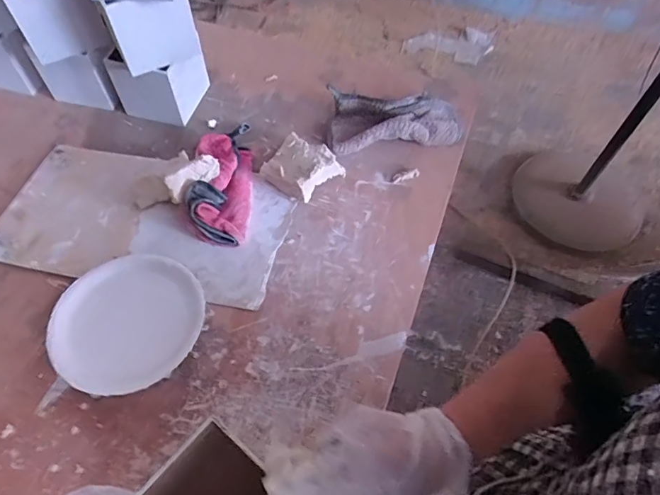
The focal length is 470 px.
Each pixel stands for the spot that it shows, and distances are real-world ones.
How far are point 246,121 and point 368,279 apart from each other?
1.185ft

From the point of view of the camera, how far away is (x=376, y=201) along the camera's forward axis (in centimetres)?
70.0

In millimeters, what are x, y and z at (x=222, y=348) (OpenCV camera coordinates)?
(-133, 124, 565)

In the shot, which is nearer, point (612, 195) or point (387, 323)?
point (387, 323)

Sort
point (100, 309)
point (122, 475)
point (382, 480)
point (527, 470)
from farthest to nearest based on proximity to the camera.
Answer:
1. point (100, 309)
2. point (122, 475)
3. point (527, 470)
4. point (382, 480)

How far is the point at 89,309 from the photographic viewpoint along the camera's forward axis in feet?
1.734

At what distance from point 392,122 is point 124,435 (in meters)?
0.557

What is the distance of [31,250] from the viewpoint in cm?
63.3

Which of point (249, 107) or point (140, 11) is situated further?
point (249, 107)

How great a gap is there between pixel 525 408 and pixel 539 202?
4.356 ft

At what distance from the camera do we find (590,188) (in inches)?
60.64

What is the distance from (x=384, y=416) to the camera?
15.65 inches

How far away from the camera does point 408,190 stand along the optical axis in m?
0.710

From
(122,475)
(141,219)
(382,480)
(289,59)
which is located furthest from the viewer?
(289,59)

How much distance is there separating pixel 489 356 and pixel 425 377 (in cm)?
18.7

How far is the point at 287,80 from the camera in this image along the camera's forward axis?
86.1 centimetres

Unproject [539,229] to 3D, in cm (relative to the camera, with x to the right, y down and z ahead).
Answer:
(66.4, -5.5, 150.7)

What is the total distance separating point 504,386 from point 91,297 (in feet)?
1.489

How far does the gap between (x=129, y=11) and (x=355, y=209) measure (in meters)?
0.406

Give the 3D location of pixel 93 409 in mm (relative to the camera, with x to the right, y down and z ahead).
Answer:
(-272, 187, 521)

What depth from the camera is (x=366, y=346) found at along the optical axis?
1.880ft

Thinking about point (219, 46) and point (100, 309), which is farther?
point (219, 46)

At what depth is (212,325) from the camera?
0.583 m
